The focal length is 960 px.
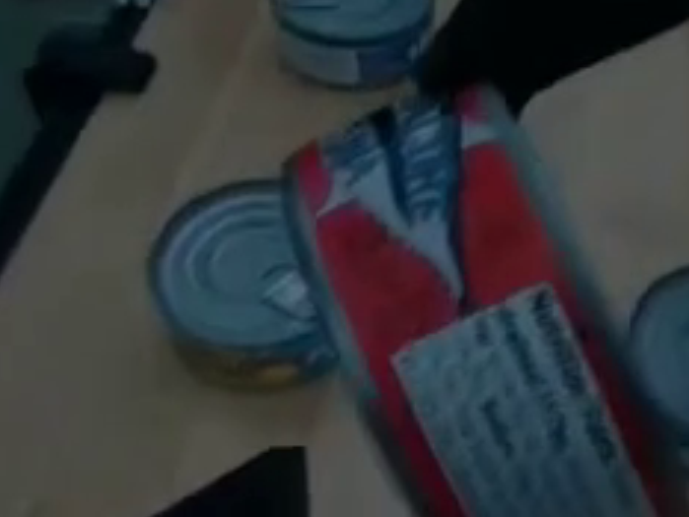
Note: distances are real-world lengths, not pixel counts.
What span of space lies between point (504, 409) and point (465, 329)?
0.01 m

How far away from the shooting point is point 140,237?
43.6cm

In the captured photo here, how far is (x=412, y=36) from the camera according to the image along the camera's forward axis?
0.48 meters

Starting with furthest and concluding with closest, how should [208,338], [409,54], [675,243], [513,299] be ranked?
[409,54] > [675,243] > [208,338] > [513,299]

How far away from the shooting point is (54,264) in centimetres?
43.0

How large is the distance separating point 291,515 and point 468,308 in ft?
0.12

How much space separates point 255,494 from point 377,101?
0.41 metres

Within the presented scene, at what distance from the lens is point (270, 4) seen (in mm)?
491

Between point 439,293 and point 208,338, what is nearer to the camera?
point 439,293

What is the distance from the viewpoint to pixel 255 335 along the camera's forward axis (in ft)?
1.19

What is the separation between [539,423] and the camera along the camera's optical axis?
0.12m

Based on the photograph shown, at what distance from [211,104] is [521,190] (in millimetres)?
385

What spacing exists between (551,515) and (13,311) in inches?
13.21

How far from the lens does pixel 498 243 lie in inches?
4.72

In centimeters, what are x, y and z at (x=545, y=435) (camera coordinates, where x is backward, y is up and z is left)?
(-11.9, -2.3, -2.6)

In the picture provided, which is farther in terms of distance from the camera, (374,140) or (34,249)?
(34,249)

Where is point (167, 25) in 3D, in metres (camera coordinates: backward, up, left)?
(-0.535, 0.124, 0.092)

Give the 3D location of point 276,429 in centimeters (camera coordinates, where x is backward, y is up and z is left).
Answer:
(-36.9, -6.6, 2.5)

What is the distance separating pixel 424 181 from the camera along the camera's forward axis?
126mm

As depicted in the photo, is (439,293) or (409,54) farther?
(409,54)

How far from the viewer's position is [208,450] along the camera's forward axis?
0.36m

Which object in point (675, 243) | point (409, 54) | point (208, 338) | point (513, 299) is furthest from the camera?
point (409, 54)

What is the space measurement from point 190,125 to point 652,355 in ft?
0.83
